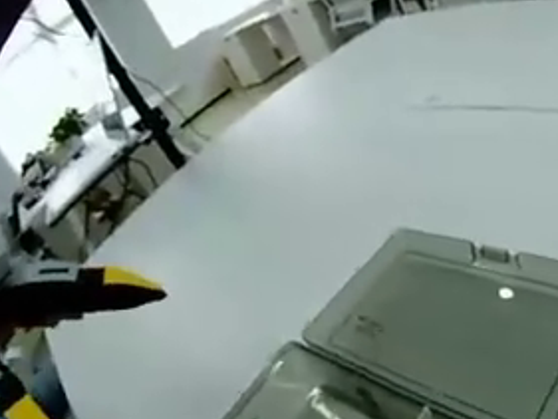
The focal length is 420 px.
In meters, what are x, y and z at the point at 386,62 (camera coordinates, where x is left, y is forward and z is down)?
(-0.199, 0.784, -0.298)

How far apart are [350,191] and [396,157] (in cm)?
6.8

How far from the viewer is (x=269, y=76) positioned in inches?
190.85

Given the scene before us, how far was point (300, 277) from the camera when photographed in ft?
1.222

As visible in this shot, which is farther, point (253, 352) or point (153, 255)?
point (153, 255)

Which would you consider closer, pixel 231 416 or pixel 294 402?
pixel 231 416

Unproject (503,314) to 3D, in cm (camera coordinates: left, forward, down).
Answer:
(-12.8, 21.1, 5.9)

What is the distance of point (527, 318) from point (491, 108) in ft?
1.094

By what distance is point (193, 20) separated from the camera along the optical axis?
4.830m

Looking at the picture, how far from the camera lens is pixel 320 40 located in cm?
371.7

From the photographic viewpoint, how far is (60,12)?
3993 mm

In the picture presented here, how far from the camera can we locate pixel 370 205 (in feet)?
1.332

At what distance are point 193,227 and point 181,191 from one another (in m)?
0.170

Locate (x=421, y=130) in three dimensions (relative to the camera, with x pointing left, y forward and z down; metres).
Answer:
(-0.168, 0.482, -0.100)

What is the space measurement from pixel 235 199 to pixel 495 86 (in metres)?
0.385

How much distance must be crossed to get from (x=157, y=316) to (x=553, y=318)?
0.394 meters

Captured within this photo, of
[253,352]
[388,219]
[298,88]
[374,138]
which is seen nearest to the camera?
[253,352]

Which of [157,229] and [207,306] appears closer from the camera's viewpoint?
[207,306]

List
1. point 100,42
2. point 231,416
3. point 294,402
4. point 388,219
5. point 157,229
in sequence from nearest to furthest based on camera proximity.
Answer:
1. point 231,416
2. point 294,402
3. point 388,219
4. point 157,229
5. point 100,42

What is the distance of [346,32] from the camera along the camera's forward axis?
368.9cm

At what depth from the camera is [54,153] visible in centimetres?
286.5

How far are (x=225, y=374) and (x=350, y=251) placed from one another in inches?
5.99

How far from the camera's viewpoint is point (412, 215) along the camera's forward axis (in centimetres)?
36.2
